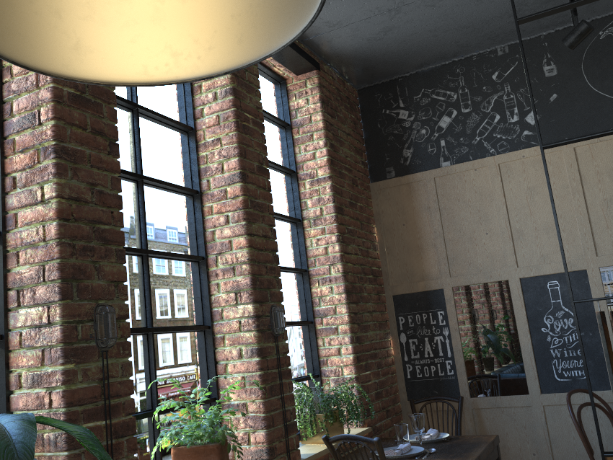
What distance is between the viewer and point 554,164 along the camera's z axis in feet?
14.6

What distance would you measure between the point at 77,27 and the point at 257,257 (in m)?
2.11

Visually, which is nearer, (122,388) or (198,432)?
(122,388)

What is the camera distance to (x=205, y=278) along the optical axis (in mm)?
3135

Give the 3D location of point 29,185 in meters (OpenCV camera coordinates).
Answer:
(-0.92, -0.15, 2.05)

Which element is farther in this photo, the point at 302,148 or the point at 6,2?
the point at 302,148

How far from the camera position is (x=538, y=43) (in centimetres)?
460

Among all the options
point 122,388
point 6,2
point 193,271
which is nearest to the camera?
point 6,2

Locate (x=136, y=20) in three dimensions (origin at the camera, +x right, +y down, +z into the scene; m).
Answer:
(-0.31, -0.38, 1.13)

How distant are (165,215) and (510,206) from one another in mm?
2609

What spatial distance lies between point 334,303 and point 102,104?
2311mm

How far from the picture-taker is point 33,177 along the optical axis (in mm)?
2038

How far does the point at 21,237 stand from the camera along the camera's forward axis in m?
2.03

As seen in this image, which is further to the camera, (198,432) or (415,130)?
(415,130)

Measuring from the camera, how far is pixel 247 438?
296 centimetres

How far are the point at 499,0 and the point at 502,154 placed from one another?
1.08 meters

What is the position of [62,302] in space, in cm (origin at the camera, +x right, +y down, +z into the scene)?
(-76, 23, 194)

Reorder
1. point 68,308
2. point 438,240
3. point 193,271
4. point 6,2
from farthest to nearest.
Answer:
1. point 438,240
2. point 193,271
3. point 68,308
4. point 6,2

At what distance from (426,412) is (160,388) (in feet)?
7.64

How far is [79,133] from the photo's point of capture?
2124mm

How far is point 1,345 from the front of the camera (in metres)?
2.00

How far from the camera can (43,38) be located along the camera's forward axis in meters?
1.03

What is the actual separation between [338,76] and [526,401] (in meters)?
2.64
